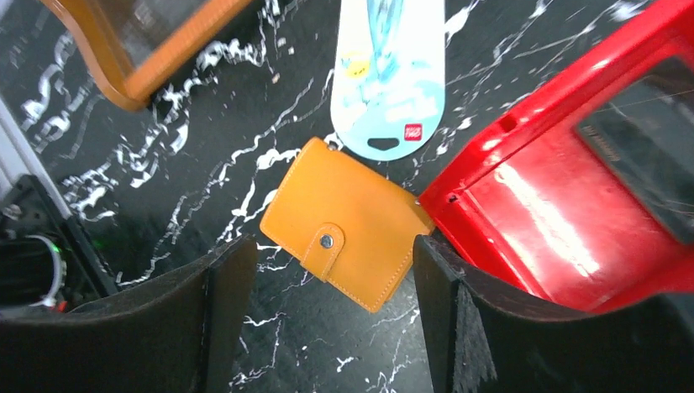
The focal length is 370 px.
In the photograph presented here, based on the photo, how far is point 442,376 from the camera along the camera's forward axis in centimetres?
10.5

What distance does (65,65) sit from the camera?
0.363 metres

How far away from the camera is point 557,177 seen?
0.709 feet

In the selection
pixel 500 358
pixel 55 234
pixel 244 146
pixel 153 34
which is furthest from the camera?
pixel 55 234

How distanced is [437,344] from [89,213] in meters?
0.359

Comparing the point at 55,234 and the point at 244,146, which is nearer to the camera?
the point at 244,146

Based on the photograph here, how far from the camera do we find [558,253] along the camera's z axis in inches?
8.40

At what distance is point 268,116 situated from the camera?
285 mm

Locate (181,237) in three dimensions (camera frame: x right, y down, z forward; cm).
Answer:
(-13.9, 3.4, 30.7)

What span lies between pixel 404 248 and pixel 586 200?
0.110 metres

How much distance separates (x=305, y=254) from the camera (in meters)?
0.247

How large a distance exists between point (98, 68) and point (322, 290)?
0.250 meters

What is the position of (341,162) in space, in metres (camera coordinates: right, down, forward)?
(-0.004, -0.023, 0.247)

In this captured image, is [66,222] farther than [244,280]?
Yes

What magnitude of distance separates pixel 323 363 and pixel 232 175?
160mm

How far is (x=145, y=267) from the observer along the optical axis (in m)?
0.318

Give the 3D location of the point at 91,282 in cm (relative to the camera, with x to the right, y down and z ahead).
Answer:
(-23.4, 7.9, 33.2)

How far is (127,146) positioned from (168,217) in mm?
81

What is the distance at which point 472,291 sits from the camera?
8.3cm

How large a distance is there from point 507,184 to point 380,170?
0.272 feet

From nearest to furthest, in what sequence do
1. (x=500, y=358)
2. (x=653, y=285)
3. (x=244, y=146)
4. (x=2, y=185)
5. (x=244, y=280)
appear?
1. (x=500, y=358)
2. (x=244, y=280)
3. (x=653, y=285)
4. (x=244, y=146)
5. (x=2, y=185)

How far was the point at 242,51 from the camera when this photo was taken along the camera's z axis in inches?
11.63

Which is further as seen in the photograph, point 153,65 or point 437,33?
point 153,65
